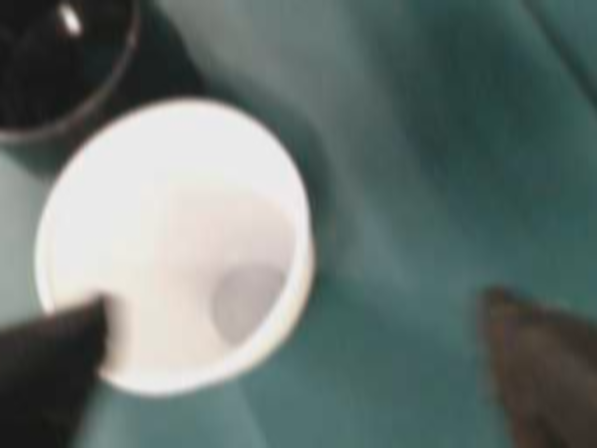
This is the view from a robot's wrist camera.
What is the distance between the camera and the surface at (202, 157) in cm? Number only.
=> 32.1
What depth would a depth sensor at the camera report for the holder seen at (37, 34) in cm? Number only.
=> 38.5
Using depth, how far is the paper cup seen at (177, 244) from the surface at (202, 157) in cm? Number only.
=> 3.5
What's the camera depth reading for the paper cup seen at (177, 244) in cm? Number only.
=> 34.3
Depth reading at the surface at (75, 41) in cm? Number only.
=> 38.9
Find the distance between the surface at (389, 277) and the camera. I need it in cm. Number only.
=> 34.8
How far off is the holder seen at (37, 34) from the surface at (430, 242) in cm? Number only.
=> 15.4
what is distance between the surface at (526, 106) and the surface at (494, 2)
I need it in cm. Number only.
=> 4.0
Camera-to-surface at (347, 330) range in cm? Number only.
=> 34.6
